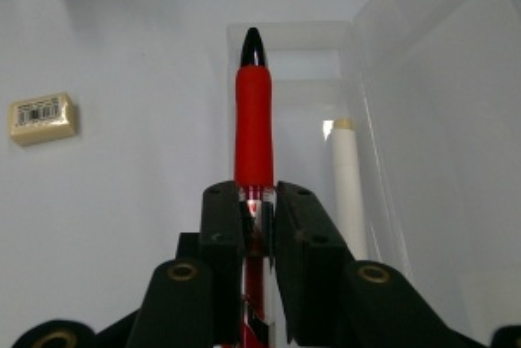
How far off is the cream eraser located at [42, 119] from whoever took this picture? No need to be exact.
~20 cm
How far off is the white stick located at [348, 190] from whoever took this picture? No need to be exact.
~18 cm
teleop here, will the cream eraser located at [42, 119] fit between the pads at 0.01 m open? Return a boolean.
false
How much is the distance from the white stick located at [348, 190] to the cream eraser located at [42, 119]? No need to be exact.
~16 cm
